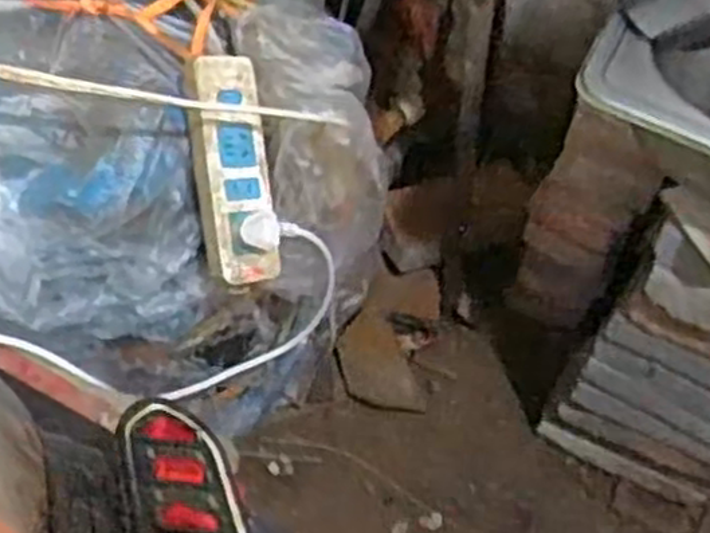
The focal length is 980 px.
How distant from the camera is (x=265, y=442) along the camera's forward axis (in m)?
1.332

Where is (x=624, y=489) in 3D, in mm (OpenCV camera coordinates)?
(375, 315, 1393)

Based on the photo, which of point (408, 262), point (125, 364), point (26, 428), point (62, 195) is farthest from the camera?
point (408, 262)

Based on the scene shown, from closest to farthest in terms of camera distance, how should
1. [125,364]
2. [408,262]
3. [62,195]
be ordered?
[62,195] < [125,364] < [408,262]

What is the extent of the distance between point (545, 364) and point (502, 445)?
149 millimetres

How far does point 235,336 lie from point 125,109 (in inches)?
10.59

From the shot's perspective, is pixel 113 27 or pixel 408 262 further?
pixel 408 262

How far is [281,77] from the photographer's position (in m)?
0.806

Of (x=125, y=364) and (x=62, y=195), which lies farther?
(x=125, y=364)

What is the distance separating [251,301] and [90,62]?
261 millimetres

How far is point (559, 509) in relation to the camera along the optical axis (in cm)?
146.8

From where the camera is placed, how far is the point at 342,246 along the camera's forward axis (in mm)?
852

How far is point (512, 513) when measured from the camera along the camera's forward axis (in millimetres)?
1294

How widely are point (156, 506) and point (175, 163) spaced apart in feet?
1.368

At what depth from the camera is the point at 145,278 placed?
2.489ft

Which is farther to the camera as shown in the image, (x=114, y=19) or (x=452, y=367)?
(x=452, y=367)

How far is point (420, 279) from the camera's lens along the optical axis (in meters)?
1.411

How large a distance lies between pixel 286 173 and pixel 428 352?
713 millimetres

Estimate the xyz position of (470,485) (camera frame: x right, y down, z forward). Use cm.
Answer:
(15.3, 29.8, 132.4)

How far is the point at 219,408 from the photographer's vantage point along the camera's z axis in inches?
39.84

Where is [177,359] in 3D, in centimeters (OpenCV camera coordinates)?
(-16.5, 8.6, 88.4)

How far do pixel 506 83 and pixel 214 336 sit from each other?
3.487ft

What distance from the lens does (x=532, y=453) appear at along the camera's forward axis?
1454 millimetres
